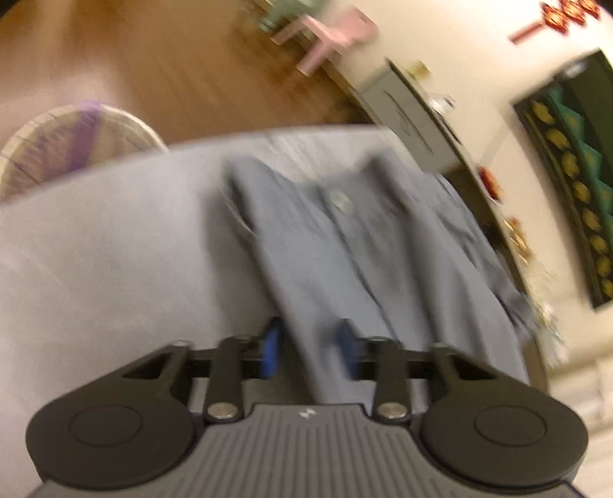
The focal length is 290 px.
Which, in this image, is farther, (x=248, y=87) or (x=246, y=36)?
(x=246, y=36)

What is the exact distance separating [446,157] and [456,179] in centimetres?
24.9

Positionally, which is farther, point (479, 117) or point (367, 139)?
point (479, 117)

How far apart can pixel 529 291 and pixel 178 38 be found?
7.319ft

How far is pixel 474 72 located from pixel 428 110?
527 mm

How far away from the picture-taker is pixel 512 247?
4.202 ft

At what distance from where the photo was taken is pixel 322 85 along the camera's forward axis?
1.526 metres

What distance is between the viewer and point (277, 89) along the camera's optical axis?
1.189 m

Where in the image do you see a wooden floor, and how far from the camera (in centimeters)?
(172,65), 82.1 centimeters

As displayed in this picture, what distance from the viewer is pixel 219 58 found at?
3.331 feet

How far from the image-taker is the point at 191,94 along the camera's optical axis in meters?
0.828

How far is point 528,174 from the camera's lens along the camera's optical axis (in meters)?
1.248

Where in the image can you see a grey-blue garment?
[344,245]

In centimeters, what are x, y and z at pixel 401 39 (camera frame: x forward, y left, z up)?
(132.7, -58.5, 140.2)

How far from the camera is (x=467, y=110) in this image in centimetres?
132.5

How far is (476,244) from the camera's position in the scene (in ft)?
1.219

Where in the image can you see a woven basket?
(49, 142)

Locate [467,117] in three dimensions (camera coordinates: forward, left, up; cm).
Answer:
(134.3, -93.4, 84.7)

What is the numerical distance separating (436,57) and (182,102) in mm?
1468
